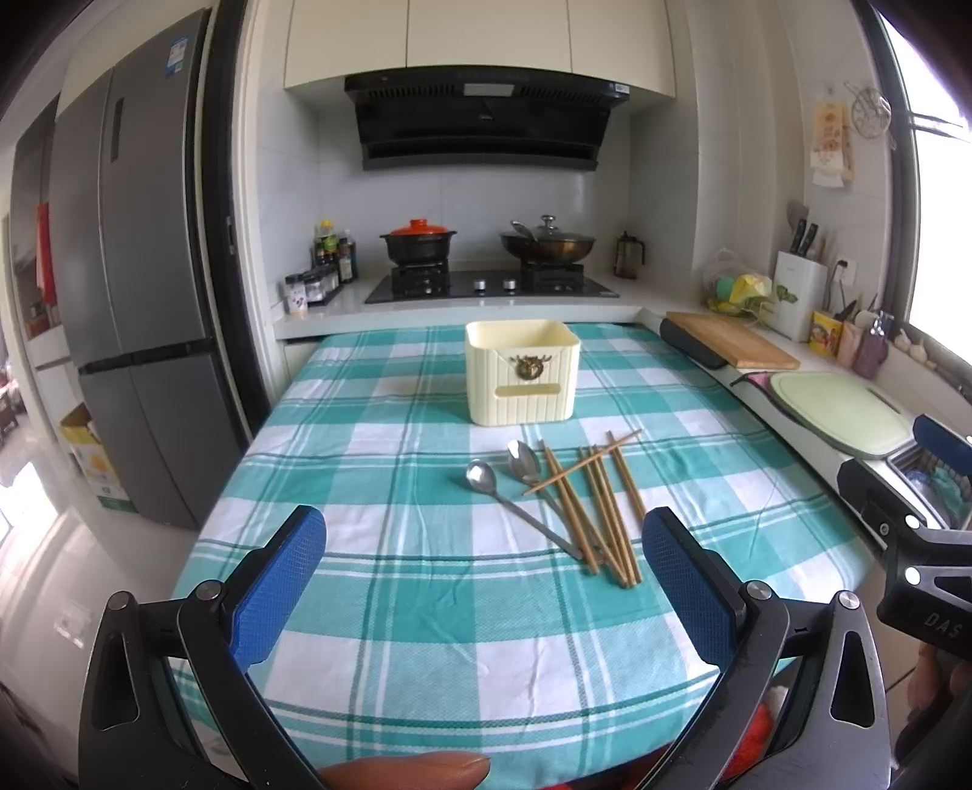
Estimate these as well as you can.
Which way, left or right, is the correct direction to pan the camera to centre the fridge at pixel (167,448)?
left

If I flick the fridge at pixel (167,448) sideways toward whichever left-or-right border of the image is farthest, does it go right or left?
right

